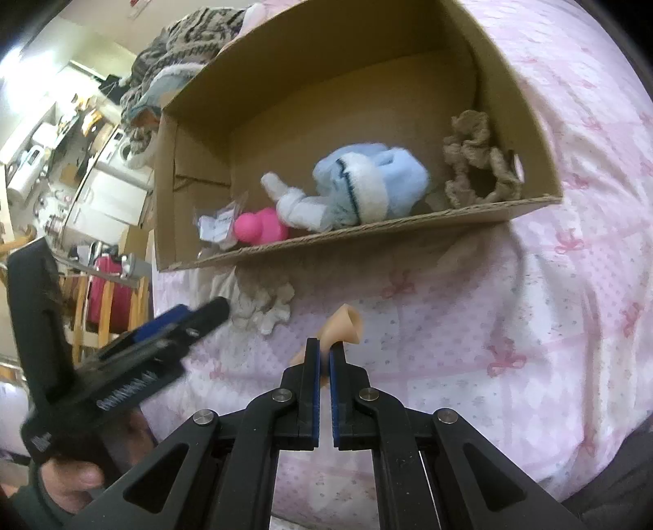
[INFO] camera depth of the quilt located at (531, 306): 11.3 cm.
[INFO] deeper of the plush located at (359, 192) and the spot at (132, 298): The spot at (132, 298).
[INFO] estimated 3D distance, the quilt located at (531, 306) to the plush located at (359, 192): 12.2 cm.
